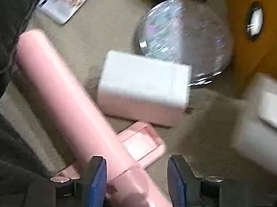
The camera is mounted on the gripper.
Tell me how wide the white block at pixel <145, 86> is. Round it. About 5 cm
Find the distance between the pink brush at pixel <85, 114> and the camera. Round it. About 20 cm
